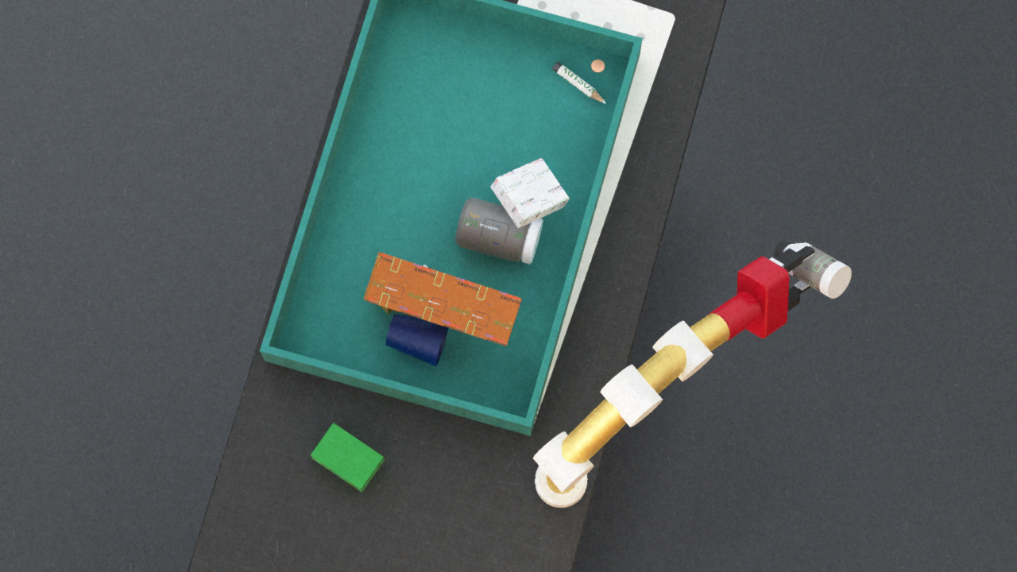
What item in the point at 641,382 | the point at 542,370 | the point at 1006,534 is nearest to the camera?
the point at 641,382

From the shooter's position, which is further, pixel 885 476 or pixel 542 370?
pixel 885 476

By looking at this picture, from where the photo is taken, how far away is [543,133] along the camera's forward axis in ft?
11.292

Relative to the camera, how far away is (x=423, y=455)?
10.945 feet

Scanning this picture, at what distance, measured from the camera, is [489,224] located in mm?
3334

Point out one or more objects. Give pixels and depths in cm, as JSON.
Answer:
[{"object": "jar", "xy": [496, 232], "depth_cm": 333.3}, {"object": "marker", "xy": [577, 82], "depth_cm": 344.5}]

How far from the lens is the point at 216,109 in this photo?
4125mm

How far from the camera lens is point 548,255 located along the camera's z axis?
3399 millimetres

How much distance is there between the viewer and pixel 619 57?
3469 mm

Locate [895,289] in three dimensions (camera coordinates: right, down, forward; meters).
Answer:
(0.675, 0.006, 4.046)

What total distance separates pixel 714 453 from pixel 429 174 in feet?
2.804

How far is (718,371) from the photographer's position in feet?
13.168

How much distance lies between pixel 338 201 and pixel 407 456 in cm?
39.3

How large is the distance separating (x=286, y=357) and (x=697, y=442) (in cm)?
95.8

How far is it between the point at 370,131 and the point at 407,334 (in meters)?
0.331

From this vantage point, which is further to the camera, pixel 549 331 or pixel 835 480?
pixel 835 480

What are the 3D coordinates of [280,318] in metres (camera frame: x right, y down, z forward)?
(-0.327, 0.046, 3.334)

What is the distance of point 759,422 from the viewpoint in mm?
3993
